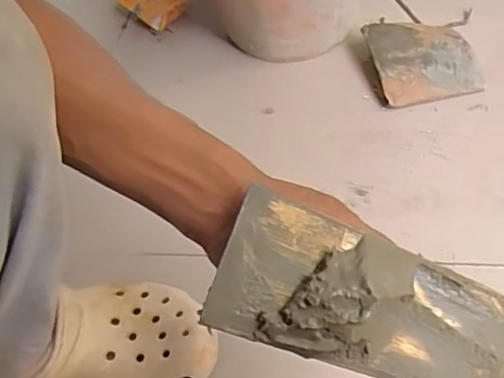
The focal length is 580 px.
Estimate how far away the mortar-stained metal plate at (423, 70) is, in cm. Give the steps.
Opposite edges: (372, 64), (478, 64)
Real size ≈ 14.4 cm
Apparent size = 478 − 372 = 106 px
Distance = focal length × real size / apparent size = 580 × 14.4 / 106 = 78.8 cm
